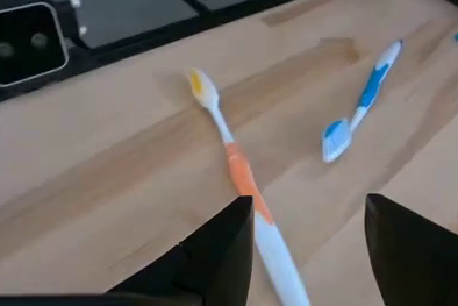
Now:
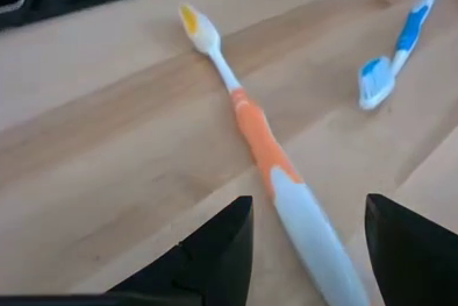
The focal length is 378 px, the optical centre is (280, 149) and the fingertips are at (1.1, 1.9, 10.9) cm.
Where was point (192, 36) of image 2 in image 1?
[196, 95]
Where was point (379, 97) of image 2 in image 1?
[337, 152]
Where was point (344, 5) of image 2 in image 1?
[320, 58]
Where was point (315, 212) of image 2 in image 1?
[281, 246]
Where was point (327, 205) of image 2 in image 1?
[289, 241]
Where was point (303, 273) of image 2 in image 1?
[270, 290]
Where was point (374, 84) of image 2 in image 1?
[333, 144]
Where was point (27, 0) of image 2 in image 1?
[69, 62]
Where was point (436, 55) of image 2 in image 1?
[390, 109]
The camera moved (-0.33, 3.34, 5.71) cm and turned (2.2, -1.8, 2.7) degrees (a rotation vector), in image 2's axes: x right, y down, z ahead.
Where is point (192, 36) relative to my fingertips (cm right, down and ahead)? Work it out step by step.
Match in image 1: (196, 95)
Lens distortion: small
Without the rotation = (196, 95) rotated by (-2.2, 1.8, -2.7) degrees = (207, 114)
Shift in y = 114 − 36 = 78 px
Pixels from centre = 114 − 149 = -35 px
Depth = (focal length × move down − pixels from centre × move ahead) ÷ shift = (378 × 3.34 − (-35) × 5.71) ÷ 78 = (1262.52 − (-199.85)) ÷ 78 = 1462.37 ÷ 78 = 18.7 cm
Right of the camera = (x − centre x) × depth ÷ focal length = (192 − 280) × 18.7 ÷ 378 = -4.4 cm
Down from the camera = (y − centre y) × depth ÷ focal length = (36 − 149) × 18.7 ÷ 378 = -5.6 cm
Offset = (right, down, depth) − fingertips = (-4.4, -5.6, 18.7) − (1.1, 1.9, 10.9) = (-5.5, -7.5, 7.8) cm
Between the fingers? no
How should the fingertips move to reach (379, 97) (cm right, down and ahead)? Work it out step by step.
Match in image 1: (337, 152)
Lens distortion: small
Without the rotation = (337, 152) rotated by (-2.2, 1.8, -2.7) degrees = (350, 164)
Shift in y = 164 − 97 = 67 px
Pixels from centre = 164 − 149 = 15 px
Depth = (focal length × move down − pixels from centre × move ahead) ÷ shift = (378 × 3.34 − 15 × 5.71) ÷ 67 = (1262.52 − 85.65) ÷ 67 = 1176.87 ÷ 67 = 17.6 cm
Right of the camera = (x − centre x) × depth ÷ focal length = (379 − 280) × 17.6 ÷ 378 = 4.6 cm
Down from the camera = (y − centre y) × depth ÷ focal length = (97 − 149) × 17.6 ÷ 378 = -2.4 cm
Offset = (right, down, depth) − fingertips = (4.6, -2.4, 17.6) − (1.1, 1.9, 10.9) = (3.5, -4.3, 6.7) cm
Between the fingers? no
